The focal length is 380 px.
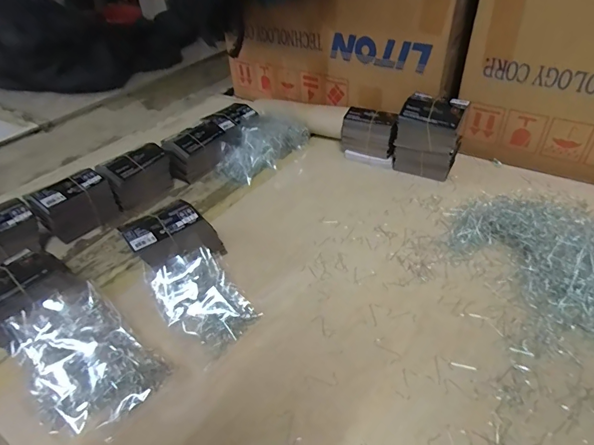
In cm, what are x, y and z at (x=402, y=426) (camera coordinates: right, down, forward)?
(10.4, 20.1, 37.3)

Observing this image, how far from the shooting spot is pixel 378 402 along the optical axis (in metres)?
0.393

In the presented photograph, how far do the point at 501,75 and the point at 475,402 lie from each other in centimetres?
54.6

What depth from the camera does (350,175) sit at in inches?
28.73

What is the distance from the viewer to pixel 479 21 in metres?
0.635

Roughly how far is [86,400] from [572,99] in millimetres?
802

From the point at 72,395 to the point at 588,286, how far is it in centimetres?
58.9

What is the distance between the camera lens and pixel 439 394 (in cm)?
39.2

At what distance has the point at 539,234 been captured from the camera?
1.605ft

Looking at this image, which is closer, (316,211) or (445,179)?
(316,211)

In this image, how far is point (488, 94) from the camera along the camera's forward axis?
690mm

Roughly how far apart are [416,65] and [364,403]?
616 millimetres

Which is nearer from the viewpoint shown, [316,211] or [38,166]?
[316,211]

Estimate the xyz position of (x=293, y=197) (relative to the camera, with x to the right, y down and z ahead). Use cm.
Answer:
(-0.4, -4.4, 66.7)

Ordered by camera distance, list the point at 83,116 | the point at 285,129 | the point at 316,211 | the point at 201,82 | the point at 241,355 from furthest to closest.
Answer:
the point at 201,82 > the point at 83,116 > the point at 285,129 > the point at 316,211 > the point at 241,355

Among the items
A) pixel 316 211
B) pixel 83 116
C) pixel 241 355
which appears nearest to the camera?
pixel 241 355

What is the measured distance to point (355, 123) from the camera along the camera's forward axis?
2.388 ft

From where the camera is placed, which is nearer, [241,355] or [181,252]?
[241,355]

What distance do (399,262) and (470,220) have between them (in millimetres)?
135

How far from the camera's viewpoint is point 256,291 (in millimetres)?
525

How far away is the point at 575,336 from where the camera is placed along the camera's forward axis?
43.4 cm

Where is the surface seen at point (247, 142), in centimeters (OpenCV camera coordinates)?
(-9.3, -15.4, 74.2)

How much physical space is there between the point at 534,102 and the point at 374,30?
32.0cm
